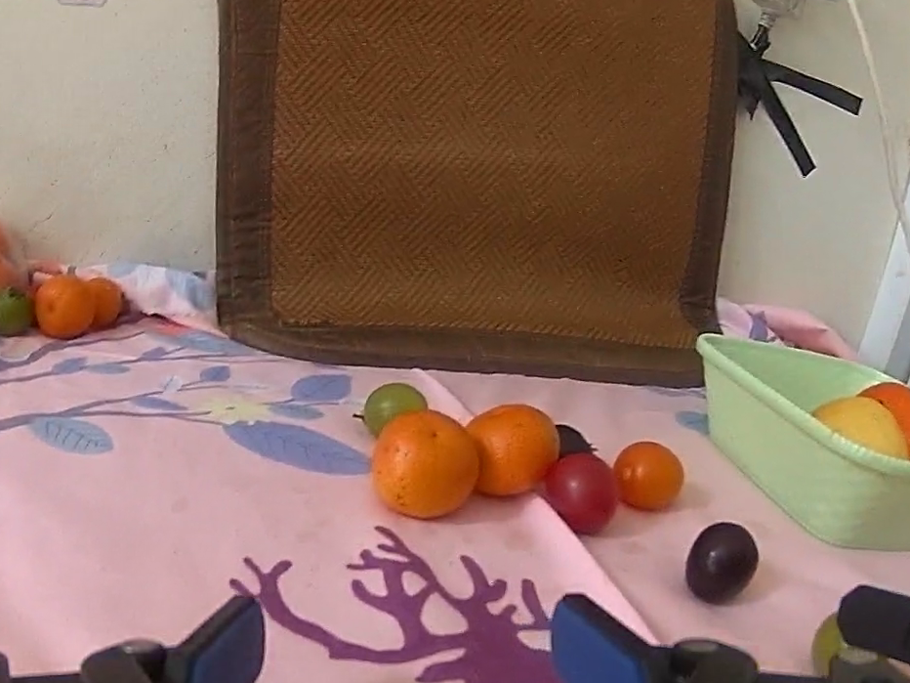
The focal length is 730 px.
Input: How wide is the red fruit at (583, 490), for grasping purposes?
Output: 2.6 centimeters
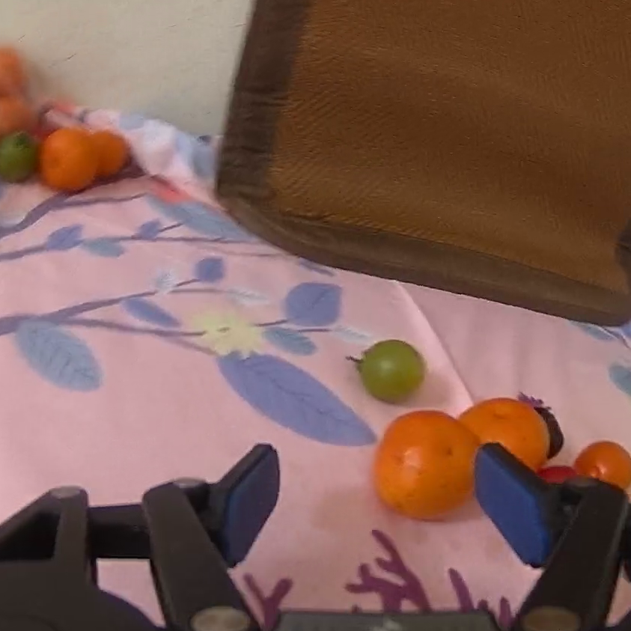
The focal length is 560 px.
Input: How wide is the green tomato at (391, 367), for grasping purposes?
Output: 2.6 centimeters
